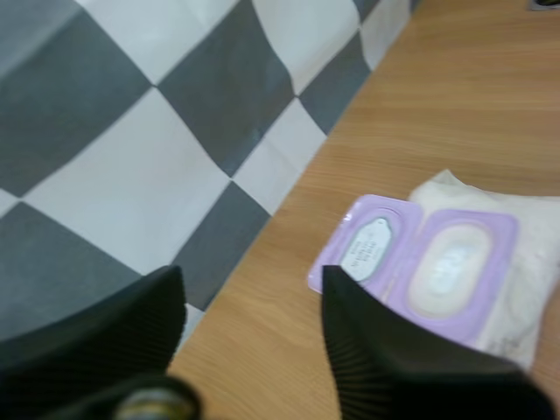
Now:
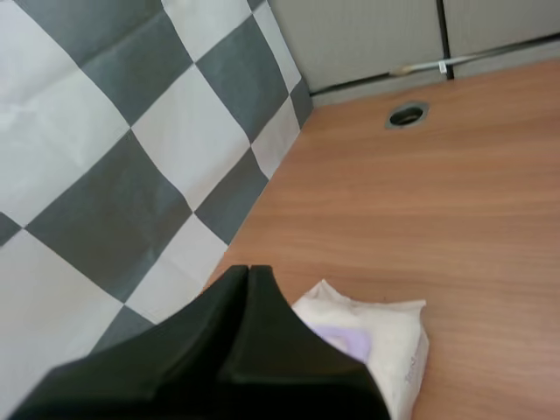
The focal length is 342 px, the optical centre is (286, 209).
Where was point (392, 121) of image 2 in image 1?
[536, 1]
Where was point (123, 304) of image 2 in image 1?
[230, 178]
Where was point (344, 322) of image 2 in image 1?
[482, 206]
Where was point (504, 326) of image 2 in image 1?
out of view
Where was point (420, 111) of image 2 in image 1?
out of view
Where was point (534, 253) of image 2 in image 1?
out of view
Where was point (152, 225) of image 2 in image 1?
[261, 103]
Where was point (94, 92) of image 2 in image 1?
out of view
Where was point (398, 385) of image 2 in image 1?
[549, 269]
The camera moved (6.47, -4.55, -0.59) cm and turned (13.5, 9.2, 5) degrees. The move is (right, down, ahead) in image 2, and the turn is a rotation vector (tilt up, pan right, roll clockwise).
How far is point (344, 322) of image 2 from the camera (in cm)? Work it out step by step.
Same point in image 1: (482, 206)
Lens distortion: small
Corrected for the turn = (482, 206) rotated by (-13.5, -9.2, -5) degrees = (420, 271)
Shift in x = 420 - 344 = 76 px
Pixels from centre = 420 - 286 = 134 px
Depth = (focal length * move right - pixels from centre * move ahead) / shift = (342 * 6.47 - 134 * (-0.59)) / 76 = (2212.74 - (-79.06)) / 76 = 2291.8 / 76 = 30.2 cm
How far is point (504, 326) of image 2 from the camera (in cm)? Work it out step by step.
Same point in image 1: out of view, so can't triangulate
Depth: about 30.1 cm
